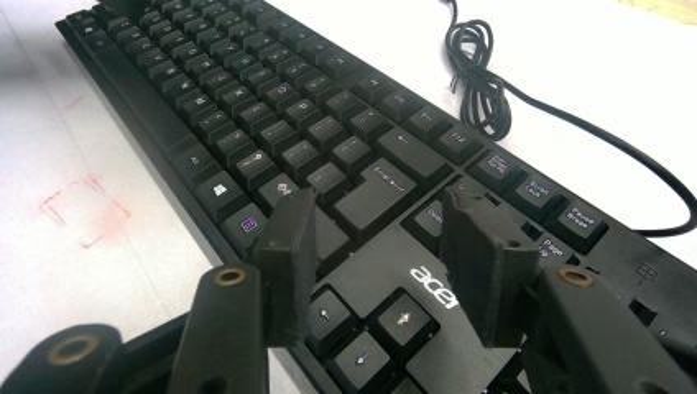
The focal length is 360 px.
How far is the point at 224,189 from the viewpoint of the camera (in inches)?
6.09

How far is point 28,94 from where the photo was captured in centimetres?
23.0

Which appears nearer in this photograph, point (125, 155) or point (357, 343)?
point (357, 343)

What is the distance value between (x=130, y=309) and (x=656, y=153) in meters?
0.269

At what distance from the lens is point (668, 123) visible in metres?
0.205

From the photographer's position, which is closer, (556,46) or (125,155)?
(125,155)

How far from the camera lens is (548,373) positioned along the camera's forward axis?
0.065m

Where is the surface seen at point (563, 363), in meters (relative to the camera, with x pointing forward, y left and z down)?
(0.062, -0.038, 0.029)

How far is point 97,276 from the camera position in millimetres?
153

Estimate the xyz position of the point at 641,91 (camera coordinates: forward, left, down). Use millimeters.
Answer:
(223, -186, -67)

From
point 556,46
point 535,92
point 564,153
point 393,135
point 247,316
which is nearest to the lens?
point 247,316

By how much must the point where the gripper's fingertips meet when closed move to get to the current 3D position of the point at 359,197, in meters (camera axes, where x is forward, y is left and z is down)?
(0.035, 0.004, -0.008)

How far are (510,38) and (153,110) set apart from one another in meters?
0.244

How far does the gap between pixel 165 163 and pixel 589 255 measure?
187 mm

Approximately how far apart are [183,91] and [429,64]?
0.156 meters

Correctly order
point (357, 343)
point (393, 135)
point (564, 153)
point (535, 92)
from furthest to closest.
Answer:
point (535, 92) > point (564, 153) > point (393, 135) > point (357, 343)

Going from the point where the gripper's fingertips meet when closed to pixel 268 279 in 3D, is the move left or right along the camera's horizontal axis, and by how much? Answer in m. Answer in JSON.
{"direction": "left", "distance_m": 0.025}

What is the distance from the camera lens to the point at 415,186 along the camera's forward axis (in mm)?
150

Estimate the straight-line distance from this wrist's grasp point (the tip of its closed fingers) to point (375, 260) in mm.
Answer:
28

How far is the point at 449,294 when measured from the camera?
127 mm

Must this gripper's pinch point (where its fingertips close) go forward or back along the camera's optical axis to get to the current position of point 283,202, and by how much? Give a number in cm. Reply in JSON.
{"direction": "back", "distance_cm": 1.9}

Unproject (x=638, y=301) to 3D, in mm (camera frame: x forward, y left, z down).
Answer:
(122, -101, 36)

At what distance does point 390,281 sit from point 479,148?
77mm

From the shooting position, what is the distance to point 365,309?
4.91 inches

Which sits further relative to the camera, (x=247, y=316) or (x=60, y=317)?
(x=60, y=317)

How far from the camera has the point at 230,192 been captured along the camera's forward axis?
0.503ft

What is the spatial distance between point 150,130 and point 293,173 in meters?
0.084
